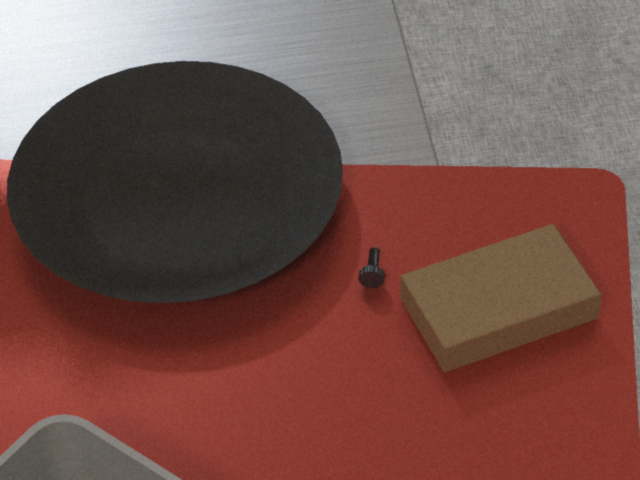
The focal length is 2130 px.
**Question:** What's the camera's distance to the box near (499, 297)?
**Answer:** Roughly 113 cm

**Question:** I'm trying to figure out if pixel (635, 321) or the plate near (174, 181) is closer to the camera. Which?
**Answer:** The plate near (174, 181)

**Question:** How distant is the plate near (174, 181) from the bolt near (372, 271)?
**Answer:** Roughly 14 cm

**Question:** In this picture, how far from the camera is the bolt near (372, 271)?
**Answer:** Roughly 116 cm

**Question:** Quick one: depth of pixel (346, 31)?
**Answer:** Roughly 131 cm

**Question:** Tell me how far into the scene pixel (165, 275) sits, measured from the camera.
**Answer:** Roughly 117 cm

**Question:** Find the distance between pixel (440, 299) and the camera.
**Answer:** Roughly 113 cm

